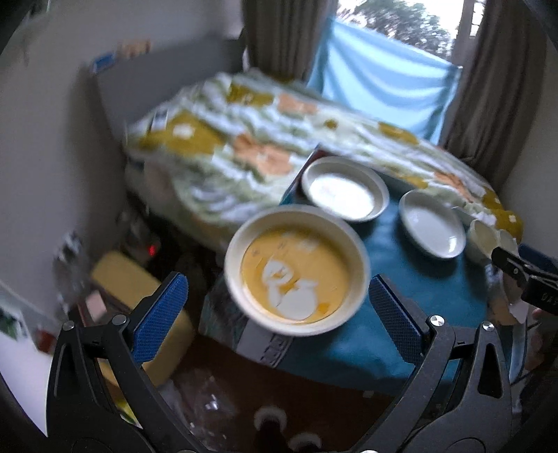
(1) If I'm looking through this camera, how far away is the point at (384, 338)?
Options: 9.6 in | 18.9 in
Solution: 9.6 in
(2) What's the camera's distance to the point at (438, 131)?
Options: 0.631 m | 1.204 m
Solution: 1.204 m
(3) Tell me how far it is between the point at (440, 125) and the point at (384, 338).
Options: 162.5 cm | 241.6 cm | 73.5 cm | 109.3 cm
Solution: 162.5 cm
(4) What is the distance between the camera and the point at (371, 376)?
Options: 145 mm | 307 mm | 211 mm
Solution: 211 mm
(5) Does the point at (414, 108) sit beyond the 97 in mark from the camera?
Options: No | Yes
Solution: No
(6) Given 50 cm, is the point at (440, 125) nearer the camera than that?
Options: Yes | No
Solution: No
